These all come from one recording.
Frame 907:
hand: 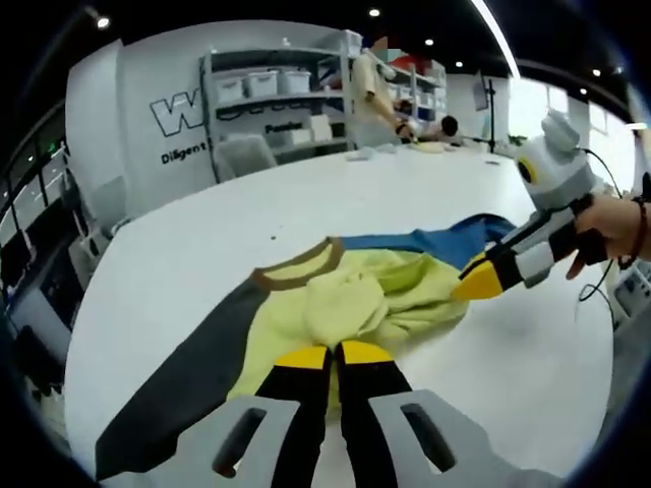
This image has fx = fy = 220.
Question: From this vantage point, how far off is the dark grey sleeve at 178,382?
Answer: Around 0.5 feet

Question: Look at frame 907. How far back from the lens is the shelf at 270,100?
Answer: Around 5.5 feet

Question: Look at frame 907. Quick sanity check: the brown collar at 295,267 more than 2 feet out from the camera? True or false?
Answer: False

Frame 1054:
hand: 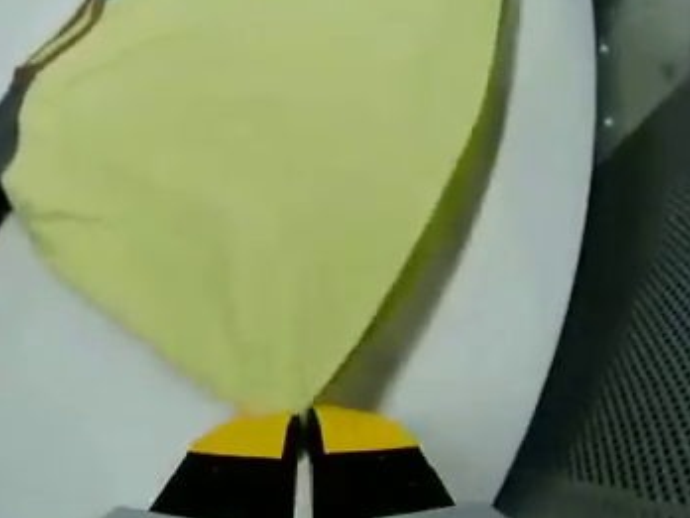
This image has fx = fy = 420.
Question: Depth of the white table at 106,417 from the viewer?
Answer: Around 0.5 feet

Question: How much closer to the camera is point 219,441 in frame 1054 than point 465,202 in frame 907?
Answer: 1.2 feet

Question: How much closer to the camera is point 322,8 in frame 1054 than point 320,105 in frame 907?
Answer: 7.6 feet

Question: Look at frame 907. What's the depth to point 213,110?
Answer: Around 4.4 feet

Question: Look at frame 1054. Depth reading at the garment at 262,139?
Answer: Around 0.7 feet

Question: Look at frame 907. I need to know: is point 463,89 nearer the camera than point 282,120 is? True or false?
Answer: False

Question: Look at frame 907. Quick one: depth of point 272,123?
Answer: Around 7.5 feet

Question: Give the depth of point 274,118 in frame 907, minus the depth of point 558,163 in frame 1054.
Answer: 6.9 feet

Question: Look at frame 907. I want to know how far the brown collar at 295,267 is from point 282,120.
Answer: Around 8.7 feet

